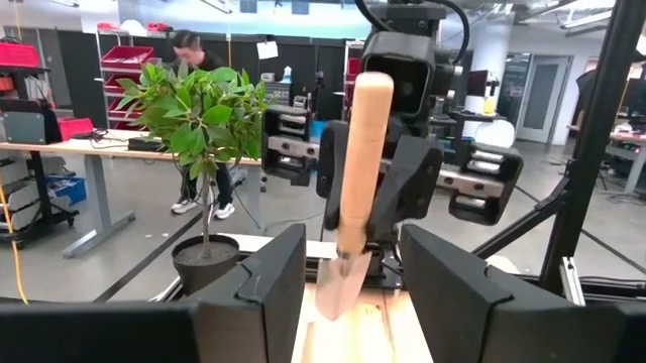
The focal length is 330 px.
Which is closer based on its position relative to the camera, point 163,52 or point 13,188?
point 13,188

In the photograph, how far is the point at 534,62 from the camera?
16.773 ft

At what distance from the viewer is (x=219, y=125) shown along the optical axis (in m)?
0.470

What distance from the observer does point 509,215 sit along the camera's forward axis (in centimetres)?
350.1

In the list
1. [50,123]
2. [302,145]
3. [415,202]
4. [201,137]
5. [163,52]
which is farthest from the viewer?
[163,52]

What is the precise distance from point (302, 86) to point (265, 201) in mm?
2055

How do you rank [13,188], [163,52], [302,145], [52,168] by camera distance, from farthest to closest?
[163,52]
[52,168]
[13,188]
[302,145]

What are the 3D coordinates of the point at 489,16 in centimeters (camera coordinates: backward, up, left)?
(-500.7, 259.9, -252.7)

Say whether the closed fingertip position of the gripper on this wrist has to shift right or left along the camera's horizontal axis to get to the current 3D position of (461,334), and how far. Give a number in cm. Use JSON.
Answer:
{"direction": "right", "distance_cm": 1.8}

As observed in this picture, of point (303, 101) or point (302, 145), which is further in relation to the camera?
point (303, 101)

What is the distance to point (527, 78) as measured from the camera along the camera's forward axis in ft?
16.874

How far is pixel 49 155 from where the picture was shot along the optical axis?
2.486 meters

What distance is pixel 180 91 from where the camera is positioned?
1.536 feet

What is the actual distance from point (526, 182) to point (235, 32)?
470.3 cm

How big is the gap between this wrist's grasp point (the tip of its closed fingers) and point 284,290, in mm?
40

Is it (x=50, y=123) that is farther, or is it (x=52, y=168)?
(x=52, y=168)

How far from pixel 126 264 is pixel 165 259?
0.773ft

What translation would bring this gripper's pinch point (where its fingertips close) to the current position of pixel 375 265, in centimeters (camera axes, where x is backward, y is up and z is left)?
(-57.9, -15.2, -9.6)

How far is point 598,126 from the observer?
55.3 cm

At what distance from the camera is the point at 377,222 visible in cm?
16.9

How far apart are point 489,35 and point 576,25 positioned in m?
1.225

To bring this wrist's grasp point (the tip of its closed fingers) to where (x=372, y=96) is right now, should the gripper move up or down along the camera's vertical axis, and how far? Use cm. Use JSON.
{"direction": "up", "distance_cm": 5.6}

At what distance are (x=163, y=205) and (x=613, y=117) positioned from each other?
3.384 meters

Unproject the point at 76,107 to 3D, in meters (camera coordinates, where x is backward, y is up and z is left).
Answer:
(-4.684, 1.118, 3.616)

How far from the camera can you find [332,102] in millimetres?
4649

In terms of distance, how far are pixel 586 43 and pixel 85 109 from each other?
7543 mm

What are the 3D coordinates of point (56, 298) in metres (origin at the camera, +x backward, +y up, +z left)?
(-1.827, -0.648, 1.525)
